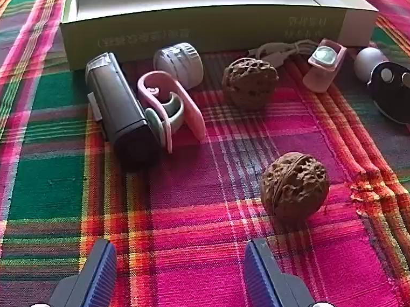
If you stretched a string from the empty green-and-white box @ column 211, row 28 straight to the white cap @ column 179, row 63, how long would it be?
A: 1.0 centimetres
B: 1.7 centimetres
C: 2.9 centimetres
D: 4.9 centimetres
D
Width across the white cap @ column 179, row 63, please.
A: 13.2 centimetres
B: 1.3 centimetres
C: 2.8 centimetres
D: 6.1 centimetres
C
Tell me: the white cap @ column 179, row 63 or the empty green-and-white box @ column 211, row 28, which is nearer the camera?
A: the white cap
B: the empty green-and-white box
A
